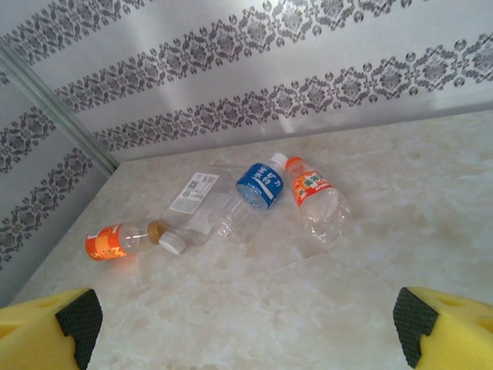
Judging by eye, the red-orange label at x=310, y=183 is 40.3cm from the camera.
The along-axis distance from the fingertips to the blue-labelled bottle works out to 33.7cm.
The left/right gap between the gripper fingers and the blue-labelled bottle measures 2.2cm right.
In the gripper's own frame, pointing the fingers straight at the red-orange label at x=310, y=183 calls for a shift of 8.6cm right and 9.7cm down.
